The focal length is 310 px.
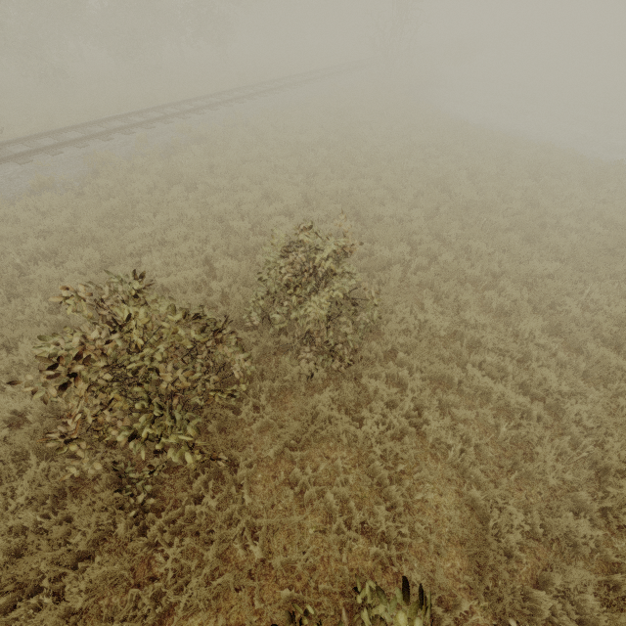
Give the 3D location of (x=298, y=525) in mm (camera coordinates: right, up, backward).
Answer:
(-193, -2889, -4250)

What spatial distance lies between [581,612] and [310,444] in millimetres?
3703

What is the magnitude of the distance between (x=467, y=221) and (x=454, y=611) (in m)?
9.56

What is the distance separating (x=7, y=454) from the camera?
4156 millimetres

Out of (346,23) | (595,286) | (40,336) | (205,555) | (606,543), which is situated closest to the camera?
(40,336)

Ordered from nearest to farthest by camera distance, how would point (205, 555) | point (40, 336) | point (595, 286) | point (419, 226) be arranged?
point (40, 336)
point (205, 555)
point (595, 286)
point (419, 226)

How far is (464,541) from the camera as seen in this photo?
4.19 m

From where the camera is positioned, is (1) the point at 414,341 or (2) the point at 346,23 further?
(2) the point at 346,23

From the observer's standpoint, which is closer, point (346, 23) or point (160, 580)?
point (160, 580)

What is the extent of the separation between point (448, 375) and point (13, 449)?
6903mm

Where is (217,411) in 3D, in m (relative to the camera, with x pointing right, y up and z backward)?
(-1.48, -1.52, -4.85)

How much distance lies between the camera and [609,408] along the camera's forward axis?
5410mm

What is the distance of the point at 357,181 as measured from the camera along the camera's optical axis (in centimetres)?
1116

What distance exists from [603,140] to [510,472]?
22.0 meters

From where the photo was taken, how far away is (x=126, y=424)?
141 inches

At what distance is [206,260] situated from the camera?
327 inches

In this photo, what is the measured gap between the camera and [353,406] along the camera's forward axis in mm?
5512

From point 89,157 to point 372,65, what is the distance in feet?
89.5

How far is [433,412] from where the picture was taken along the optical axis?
5.12 meters

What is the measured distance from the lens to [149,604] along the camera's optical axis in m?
3.60

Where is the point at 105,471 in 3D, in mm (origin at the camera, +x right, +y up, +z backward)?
(-2939, -2247, -4426)

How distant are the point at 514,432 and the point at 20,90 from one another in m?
29.9
